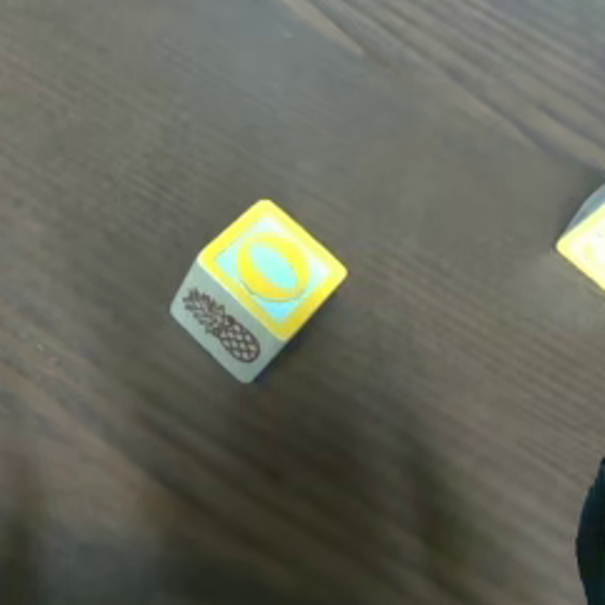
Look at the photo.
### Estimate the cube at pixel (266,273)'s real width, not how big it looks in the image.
From the image, the width of the cube at pixel (266,273) is estimated at 3.9 cm.

